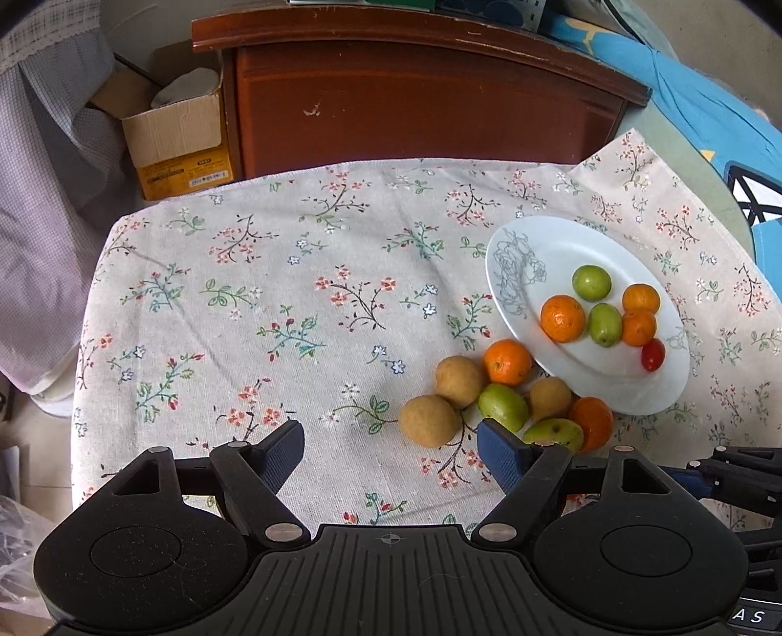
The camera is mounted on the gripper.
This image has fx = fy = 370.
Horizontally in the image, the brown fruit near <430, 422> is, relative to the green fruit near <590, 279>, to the left.
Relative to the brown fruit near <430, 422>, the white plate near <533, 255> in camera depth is farther.
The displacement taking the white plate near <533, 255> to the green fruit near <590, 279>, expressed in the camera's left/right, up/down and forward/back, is 37 mm right, 25 mm down and 33 mm back.
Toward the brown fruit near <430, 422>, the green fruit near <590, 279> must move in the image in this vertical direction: down.
